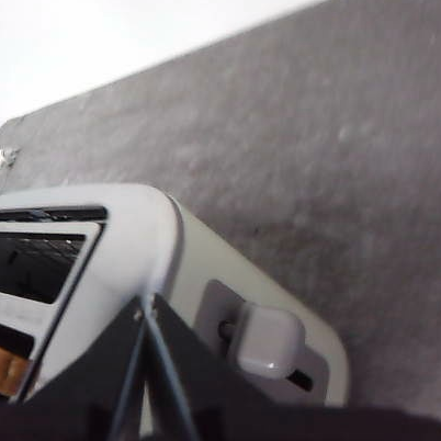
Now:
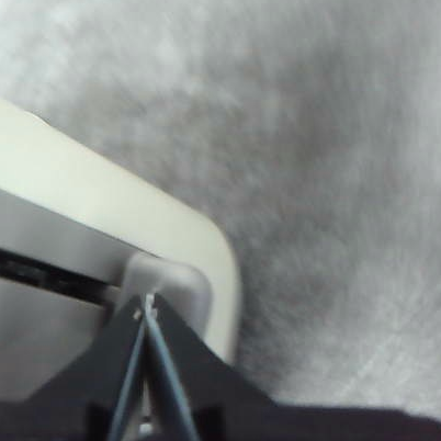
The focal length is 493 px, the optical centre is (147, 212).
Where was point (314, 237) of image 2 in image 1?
[406, 341]
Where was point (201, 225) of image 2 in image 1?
[323, 323]
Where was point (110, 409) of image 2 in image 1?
on the gripper
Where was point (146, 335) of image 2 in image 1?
on the gripper
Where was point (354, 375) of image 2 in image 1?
out of view
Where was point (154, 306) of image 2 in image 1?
on the gripper
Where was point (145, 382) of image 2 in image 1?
on the gripper
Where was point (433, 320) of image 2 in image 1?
out of view
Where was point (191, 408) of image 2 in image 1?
on the gripper
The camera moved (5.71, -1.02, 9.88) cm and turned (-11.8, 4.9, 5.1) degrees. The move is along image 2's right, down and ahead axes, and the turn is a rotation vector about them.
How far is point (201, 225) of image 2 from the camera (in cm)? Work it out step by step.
In image 1: (323, 323)
Lens distortion: small
With the camera's turn undone = (323, 323) rotated by (11.8, -4.9, -5.1) degrees = (278, 205)
Parallax in x = 278 - 201 = 77 px
Pixels from centre = 278 - 147 = 131 px
Depth = (focal length * move right - pixels from centre * move ahead) / parallax = (493 * 5.71 - 131 * 9.88) / 77 = (2815.03 - 1294.28) / 77 = 1520.75 / 77 = 19.8 cm
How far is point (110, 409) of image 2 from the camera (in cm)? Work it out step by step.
In image 1: it moves with the camera, so can't triangulate
Estimated depth: about 7.6 cm
